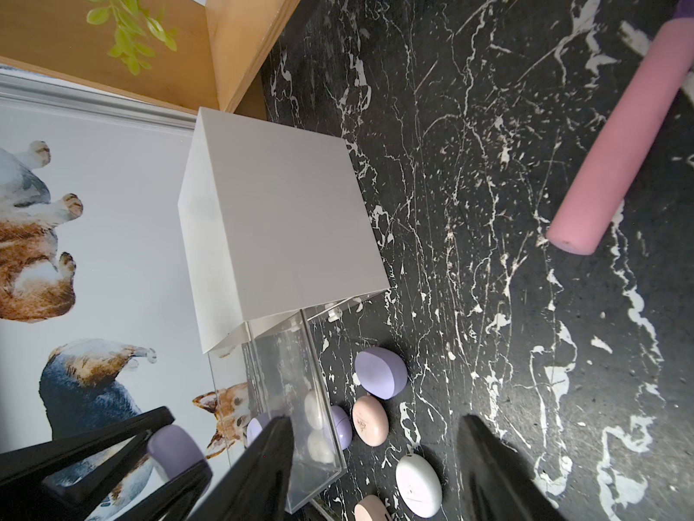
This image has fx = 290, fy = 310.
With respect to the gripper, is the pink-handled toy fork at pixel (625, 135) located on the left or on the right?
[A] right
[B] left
A
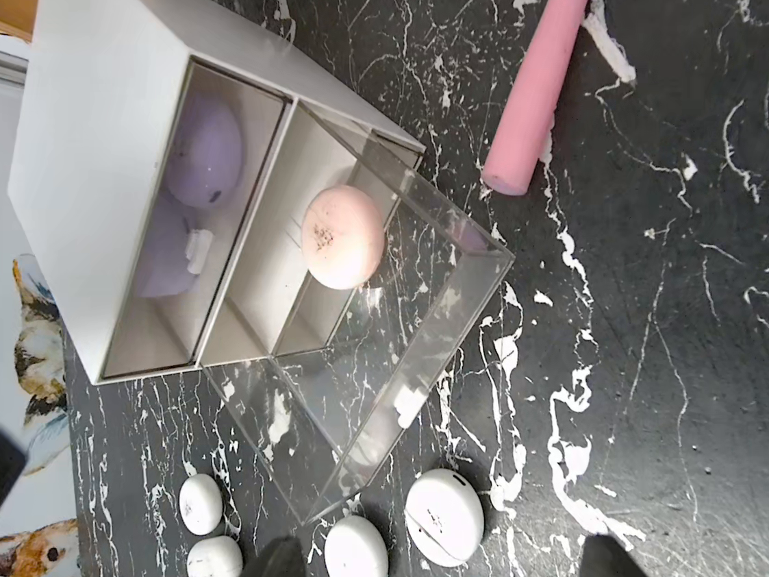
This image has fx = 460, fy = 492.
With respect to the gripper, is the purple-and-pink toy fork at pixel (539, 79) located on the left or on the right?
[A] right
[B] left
A
